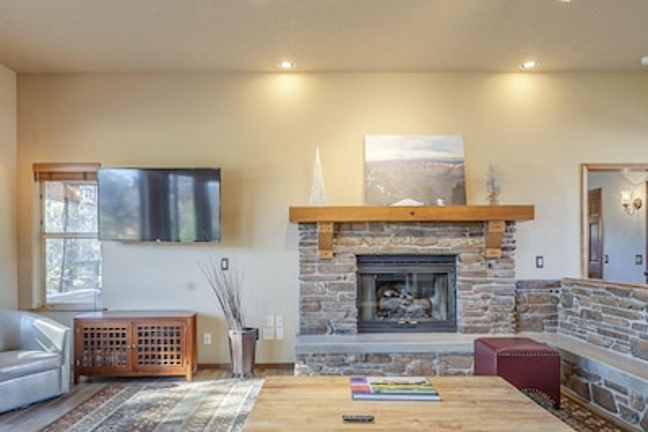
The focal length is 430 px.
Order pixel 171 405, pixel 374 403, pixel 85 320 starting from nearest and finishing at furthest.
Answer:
pixel 374 403
pixel 171 405
pixel 85 320

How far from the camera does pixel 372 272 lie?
4306mm

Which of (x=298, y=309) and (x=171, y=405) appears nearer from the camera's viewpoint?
(x=171, y=405)

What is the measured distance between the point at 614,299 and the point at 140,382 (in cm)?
416

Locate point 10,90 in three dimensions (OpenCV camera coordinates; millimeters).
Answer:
(-3115, -1227, 4319)

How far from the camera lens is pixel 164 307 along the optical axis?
4.28 meters

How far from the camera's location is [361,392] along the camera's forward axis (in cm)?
216

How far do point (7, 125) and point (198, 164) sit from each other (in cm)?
187

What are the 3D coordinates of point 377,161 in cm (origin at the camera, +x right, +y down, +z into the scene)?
(53, -52, 437)

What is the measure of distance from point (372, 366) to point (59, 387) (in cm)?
260

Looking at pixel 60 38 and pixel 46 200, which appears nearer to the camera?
pixel 60 38

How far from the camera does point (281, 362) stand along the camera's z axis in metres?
4.24

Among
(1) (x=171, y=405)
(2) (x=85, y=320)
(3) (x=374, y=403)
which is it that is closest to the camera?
(3) (x=374, y=403)

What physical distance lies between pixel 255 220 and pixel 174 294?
1.12m

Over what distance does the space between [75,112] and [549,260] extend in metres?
5.04

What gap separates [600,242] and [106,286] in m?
6.94

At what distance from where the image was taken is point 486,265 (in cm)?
425

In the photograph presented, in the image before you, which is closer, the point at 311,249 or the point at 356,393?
the point at 356,393

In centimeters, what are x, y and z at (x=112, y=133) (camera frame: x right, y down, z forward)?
(-214, -81, 439)

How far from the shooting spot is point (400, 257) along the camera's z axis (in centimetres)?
430

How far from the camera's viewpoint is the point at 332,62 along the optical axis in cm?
424

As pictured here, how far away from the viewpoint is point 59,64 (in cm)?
420

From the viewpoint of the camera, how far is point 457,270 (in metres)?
4.26
